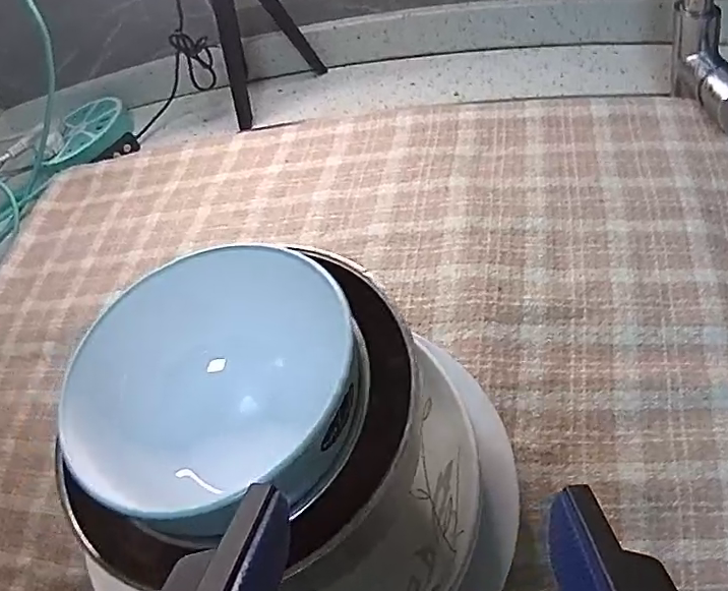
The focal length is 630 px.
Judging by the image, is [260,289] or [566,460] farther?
[566,460]

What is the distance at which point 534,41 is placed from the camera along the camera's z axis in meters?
0.55

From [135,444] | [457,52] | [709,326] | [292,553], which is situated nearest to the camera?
[292,553]

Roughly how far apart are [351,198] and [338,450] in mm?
265

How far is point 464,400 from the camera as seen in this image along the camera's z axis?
276 millimetres

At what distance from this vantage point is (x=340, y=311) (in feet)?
0.66

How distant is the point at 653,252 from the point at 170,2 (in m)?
0.53

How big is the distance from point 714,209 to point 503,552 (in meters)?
0.25

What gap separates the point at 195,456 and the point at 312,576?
0.175 feet

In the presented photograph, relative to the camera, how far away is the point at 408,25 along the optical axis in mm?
566

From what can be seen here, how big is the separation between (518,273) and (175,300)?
0.19m

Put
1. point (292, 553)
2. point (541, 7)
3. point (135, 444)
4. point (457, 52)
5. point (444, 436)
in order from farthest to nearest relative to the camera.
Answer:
1. point (457, 52)
2. point (541, 7)
3. point (444, 436)
4. point (135, 444)
5. point (292, 553)

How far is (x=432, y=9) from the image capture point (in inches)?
21.77

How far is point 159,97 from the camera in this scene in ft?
2.21

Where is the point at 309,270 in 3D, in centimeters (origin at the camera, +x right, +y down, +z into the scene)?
(-1.9, -0.9, 21.8)

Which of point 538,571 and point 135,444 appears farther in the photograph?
point 538,571

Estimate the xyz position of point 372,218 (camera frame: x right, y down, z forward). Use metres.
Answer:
(0.005, -0.050, 0.403)

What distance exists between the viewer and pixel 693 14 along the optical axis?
364 mm

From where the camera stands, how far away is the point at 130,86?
666 millimetres

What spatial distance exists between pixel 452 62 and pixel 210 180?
25.6cm

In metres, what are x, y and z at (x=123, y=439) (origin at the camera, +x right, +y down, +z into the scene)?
(-0.082, 0.047, 0.198)

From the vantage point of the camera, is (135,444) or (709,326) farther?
(709,326)

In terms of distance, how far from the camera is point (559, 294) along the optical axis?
12.97 inches
